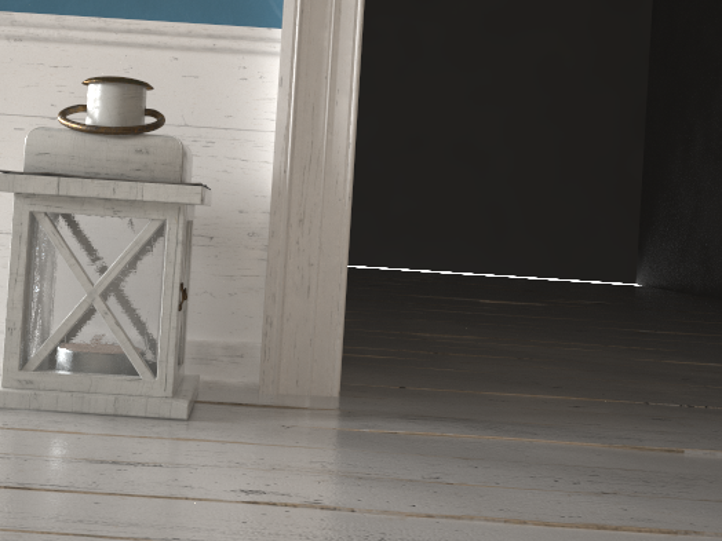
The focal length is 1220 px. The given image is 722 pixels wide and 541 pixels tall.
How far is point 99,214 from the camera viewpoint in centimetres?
167

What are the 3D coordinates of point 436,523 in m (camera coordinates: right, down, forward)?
(0.07, 0.25, 1.21)

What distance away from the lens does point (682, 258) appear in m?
7.21

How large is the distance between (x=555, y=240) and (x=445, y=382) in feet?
19.5

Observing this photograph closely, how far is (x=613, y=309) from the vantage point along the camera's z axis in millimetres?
5097

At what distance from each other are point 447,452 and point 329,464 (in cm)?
20

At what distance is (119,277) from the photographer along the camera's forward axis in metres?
1.70

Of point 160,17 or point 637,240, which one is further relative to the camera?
point 637,240

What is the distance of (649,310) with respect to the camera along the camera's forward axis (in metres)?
5.19

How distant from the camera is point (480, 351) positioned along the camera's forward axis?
9.58ft

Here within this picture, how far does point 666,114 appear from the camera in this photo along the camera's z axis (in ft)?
25.1

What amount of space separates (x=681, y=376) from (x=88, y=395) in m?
1.48

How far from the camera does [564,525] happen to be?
4.08ft

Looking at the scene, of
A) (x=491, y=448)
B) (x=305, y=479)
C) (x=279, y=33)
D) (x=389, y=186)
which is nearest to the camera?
(x=305, y=479)

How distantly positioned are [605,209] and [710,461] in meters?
6.57

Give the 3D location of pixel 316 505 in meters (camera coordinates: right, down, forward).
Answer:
(-0.05, 0.23, 1.23)

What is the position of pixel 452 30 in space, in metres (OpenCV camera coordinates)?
(0.60, -1.58, 8.02)

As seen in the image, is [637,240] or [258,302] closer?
[258,302]

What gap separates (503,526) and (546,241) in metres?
6.99

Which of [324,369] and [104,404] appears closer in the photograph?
[104,404]

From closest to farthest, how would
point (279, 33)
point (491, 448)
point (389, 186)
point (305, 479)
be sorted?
point (305, 479)
point (491, 448)
point (279, 33)
point (389, 186)

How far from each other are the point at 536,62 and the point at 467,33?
0.49 meters

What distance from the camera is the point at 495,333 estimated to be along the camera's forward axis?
3.46 metres
